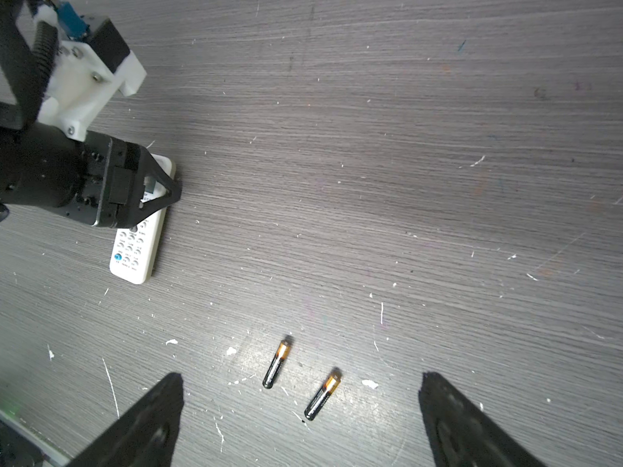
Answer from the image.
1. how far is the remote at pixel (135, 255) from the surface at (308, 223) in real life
20.0cm.
